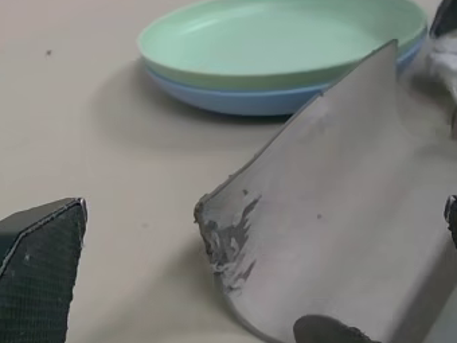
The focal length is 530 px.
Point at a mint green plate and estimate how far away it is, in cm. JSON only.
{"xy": [222, 47], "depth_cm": 38.5}
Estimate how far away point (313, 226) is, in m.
0.199
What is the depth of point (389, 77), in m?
0.238
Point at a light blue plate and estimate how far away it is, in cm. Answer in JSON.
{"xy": [272, 101], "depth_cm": 27.8}
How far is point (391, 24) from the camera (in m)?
0.334
